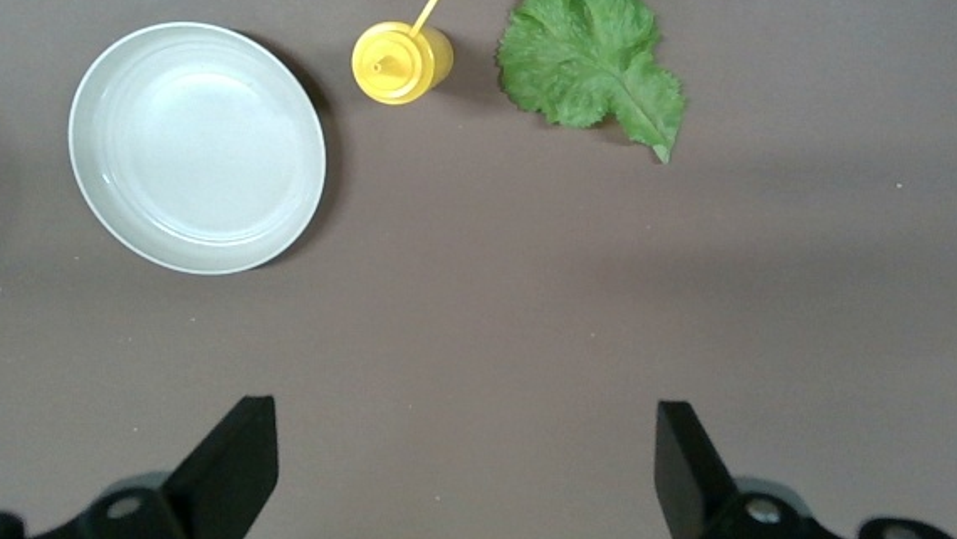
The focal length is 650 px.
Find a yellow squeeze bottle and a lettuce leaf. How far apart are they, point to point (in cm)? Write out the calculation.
Yellow squeeze bottle: at (400, 59), depth ≈ 36.2 cm
Lettuce leaf: at (575, 59), depth ≈ 49.8 cm
Gap across the image ≈ 11.3 cm
Depth gap = 49.8 - 36.2 = 13.6 cm
Straight-line distance = √(gap across the image² + depth gap²) = √(11.3² + 13.6²) = 17.7 cm
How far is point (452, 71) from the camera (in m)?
0.513
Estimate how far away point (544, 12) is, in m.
0.486
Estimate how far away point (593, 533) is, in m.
0.602
